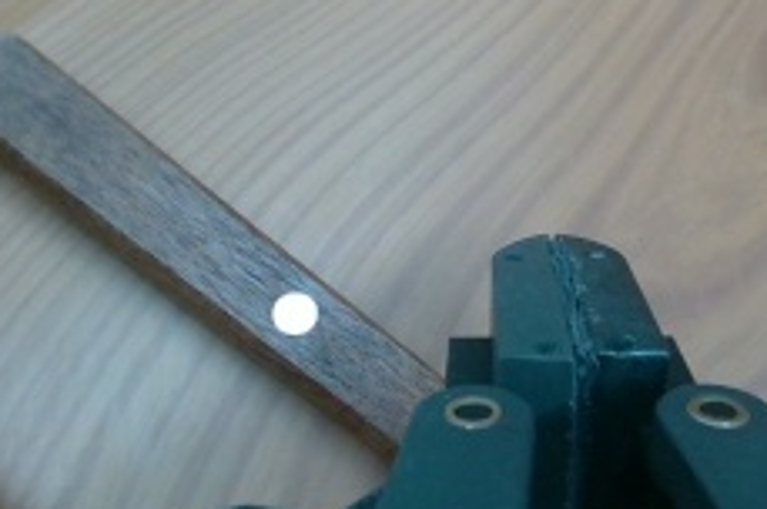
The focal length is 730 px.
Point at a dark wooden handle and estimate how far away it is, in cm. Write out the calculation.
Position in the image: (8, 98)
Endpoints: (159, 275), (218, 199)
Span in pixels = √((218 − 159)² + (275 − 199)²) = 96 px
Actual span ≈ 1.4 cm
Distance = focal length × actual span ÷ span in pixels = 730 × 1.4 ÷ 96 = 10.6 cm
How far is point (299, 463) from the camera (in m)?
0.105
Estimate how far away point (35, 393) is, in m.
0.100
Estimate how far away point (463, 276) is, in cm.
12.1
